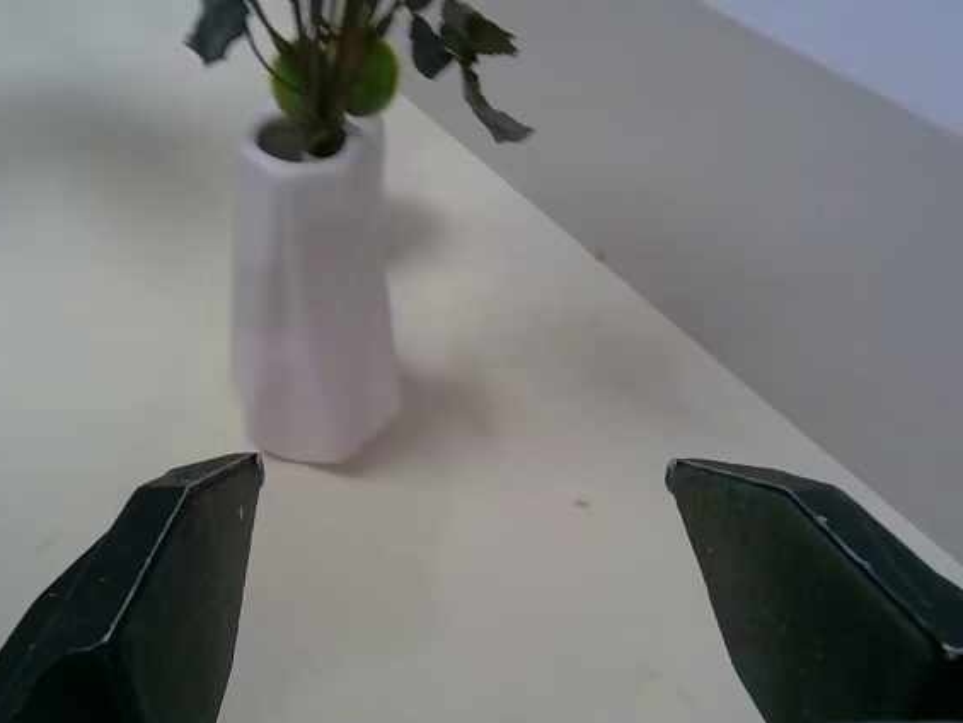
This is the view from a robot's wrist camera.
Looking at the tall vase at [312, 345], how wide is it? In millimetres, please. Leave out the unit. 59
I'd like the distance from the camera to the tall vase at [312, 345]. In millimetres, please. Leave out the unit. 262
